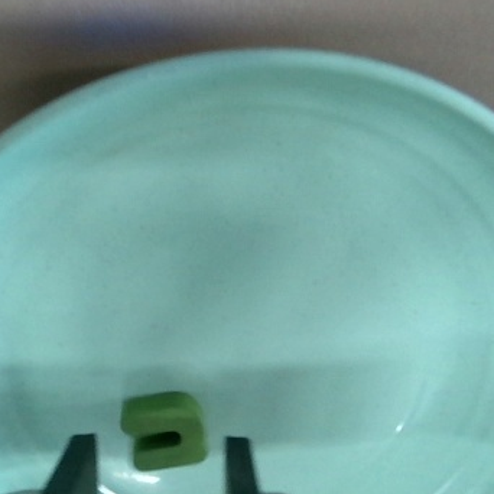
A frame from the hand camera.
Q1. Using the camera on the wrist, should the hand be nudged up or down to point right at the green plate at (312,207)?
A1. up

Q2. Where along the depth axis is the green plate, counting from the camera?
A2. 14.9 cm

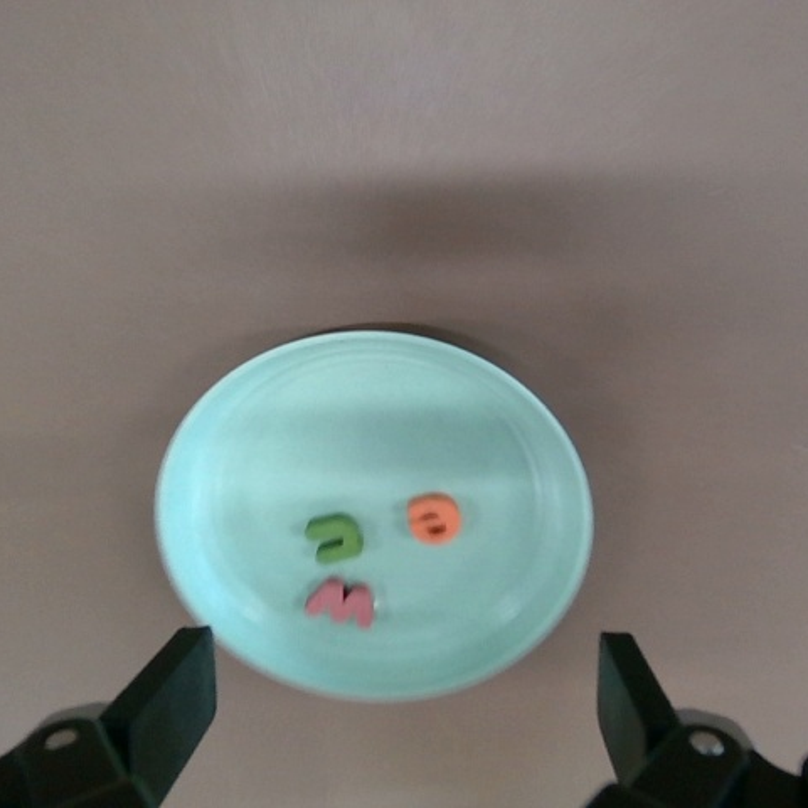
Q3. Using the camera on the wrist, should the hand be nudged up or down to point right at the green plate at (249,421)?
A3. up

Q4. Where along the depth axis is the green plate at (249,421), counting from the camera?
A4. 29.5 cm

